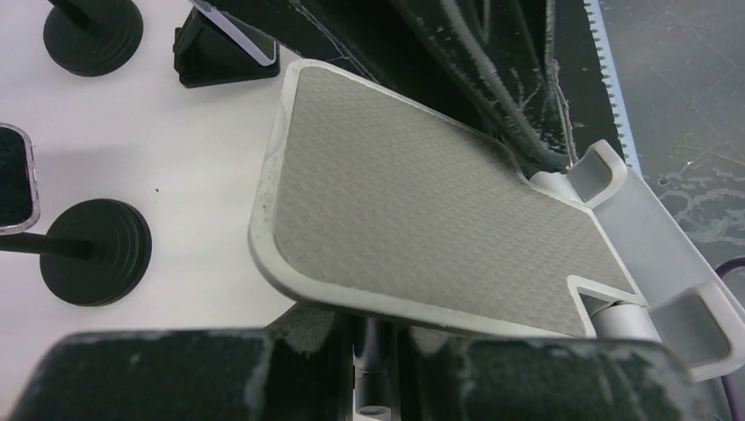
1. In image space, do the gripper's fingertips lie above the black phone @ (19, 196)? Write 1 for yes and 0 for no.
0.
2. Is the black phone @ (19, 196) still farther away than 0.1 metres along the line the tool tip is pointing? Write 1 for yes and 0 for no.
0
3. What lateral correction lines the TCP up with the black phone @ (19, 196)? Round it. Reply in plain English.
Just about 0.23 metres to the left.
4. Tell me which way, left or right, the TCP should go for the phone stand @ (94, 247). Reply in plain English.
left
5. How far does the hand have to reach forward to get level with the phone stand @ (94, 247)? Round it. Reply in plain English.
Around 0.14 metres forward.
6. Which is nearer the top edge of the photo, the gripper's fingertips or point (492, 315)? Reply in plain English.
The gripper's fingertips are nearer the top of the photo than point (492, 315).
